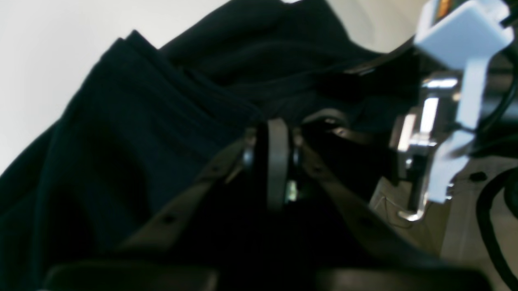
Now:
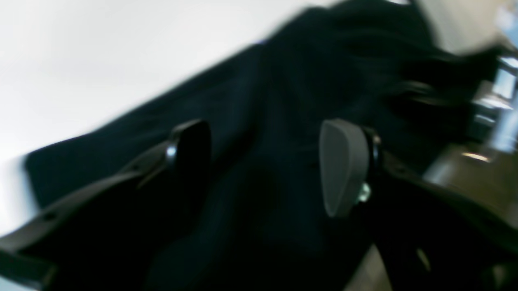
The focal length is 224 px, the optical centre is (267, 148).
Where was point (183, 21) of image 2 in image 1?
out of view
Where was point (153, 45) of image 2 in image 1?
out of view
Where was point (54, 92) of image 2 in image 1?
out of view
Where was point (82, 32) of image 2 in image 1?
out of view
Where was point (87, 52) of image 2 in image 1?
out of view
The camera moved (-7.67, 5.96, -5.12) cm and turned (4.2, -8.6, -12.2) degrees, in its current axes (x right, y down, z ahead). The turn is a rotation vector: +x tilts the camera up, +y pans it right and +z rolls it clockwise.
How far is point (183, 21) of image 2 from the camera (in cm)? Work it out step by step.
Match in image 1: out of view, so can't triangulate
Estimated depth ≈ 20.9 cm
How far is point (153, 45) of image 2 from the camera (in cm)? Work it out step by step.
Match in image 1: out of view, so can't triangulate
Estimated depth ≈ 19.5 cm
